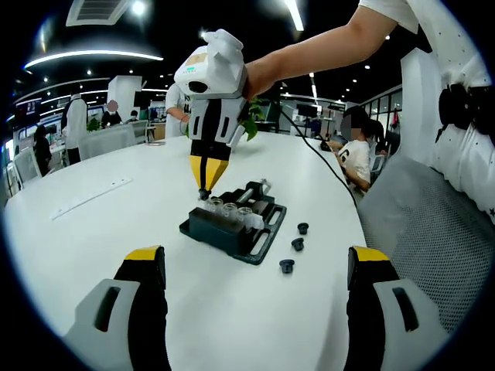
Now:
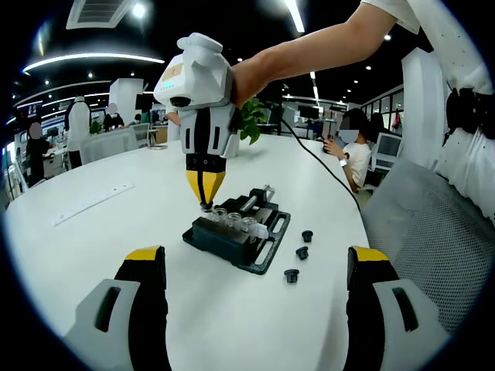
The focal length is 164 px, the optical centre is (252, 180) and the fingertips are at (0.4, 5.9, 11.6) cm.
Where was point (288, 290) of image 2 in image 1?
[284, 281]
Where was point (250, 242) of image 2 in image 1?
[246, 232]
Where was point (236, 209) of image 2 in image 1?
[232, 200]
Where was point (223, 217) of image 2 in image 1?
[219, 207]
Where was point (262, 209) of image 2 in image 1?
[258, 201]
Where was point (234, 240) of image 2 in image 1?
[230, 230]
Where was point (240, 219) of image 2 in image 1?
[236, 209]
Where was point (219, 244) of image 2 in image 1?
[215, 234]
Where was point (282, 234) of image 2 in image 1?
[278, 226]
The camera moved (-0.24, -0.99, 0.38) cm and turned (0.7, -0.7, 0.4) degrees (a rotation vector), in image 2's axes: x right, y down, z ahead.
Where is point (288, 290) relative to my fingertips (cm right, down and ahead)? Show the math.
Same point in image 1: (284, 281)
Lens distortion: too large to triangulate
Depth by eye ≈ 16.2 cm
Right of the camera ≈ 4.3 cm
Down from the camera ≈ 13.4 cm
From the fingertips = (right, down, depth) − fingertips = (4.3, 13.4, 16.2) − (0.4, 5.9, 11.6) = (3.9, 7.5, 4.6) cm
Between the fingers? no
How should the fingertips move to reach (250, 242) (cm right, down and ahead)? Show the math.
Same point in image 1: (246, 232)
Lens distortion: small
Without the rotation = (246, 232) rotated by (-0.7, 0.7, -0.4) degrees = (248, 234)
Disparity in y = 234 − 242 = -8 px, too small to triangulate
Depth by eye ≈ 20.5 cm
Right of the camera ≈ -0.3 cm
Down from the camera ≈ 8.2 cm
From the fingertips = (right, down, depth) − fingertips = (-0.3, 8.2, 20.5) − (0.4, 5.9, 11.6) = (-0.7, 2.3, 8.9) cm
Between the fingers? no
